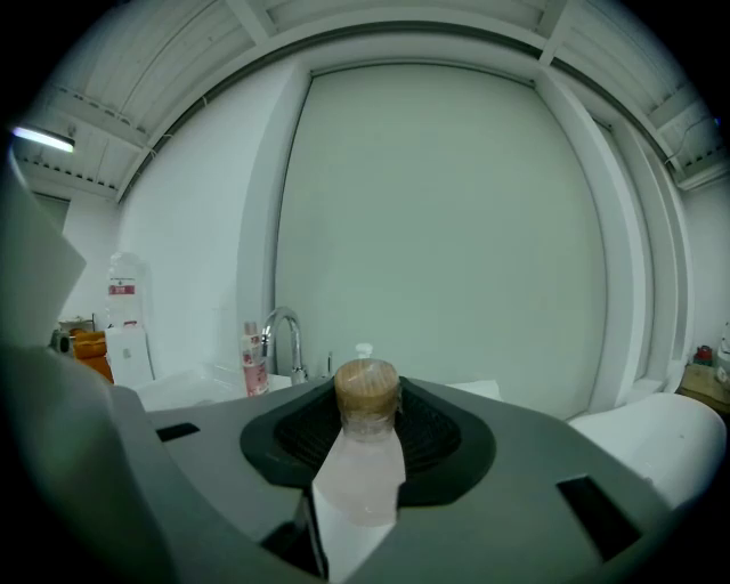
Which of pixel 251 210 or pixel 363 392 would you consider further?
pixel 251 210

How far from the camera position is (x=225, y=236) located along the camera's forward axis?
0.484 meters

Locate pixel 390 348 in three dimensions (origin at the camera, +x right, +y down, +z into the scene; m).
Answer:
(0.080, 0.195, 0.564)

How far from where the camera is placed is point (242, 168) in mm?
488

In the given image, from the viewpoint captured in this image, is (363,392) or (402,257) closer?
(363,392)

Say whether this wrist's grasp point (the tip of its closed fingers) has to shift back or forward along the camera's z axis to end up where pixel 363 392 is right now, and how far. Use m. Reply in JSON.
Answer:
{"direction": "back", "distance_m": 0.025}

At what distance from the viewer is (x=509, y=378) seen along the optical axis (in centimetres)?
50.1

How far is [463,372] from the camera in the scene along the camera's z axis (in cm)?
52.7

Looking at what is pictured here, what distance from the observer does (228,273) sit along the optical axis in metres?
0.479

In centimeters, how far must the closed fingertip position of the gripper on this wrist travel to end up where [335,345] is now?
51.3

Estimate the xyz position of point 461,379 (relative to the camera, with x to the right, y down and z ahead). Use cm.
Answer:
(33.3, 31.2, 52.6)

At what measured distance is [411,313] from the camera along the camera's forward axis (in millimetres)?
559

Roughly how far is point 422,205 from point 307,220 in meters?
0.433

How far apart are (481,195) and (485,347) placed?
1.832ft

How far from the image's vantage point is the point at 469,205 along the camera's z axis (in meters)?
0.538

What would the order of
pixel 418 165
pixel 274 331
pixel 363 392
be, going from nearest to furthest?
pixel 363 392, pixel 274 331, pixel 418 165

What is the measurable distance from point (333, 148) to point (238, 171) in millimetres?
401

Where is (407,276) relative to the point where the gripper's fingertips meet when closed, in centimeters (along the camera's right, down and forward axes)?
(14.2, -10.1, 45.7)

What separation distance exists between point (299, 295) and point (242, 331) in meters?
0.235

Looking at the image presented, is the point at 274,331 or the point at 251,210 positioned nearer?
the point at 274,331

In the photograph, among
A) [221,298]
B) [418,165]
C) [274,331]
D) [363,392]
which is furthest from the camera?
[418,165]

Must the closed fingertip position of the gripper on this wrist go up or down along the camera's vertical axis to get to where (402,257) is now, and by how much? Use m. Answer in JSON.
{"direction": "up", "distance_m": 0.167}

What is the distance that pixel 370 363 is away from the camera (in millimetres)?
99

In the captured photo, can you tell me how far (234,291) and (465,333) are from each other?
2.557 feet

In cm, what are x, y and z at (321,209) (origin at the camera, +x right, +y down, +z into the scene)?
(-17.6, -31.3, 61.3)

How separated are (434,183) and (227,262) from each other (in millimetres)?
782

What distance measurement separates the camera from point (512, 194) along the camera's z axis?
511 millimetres
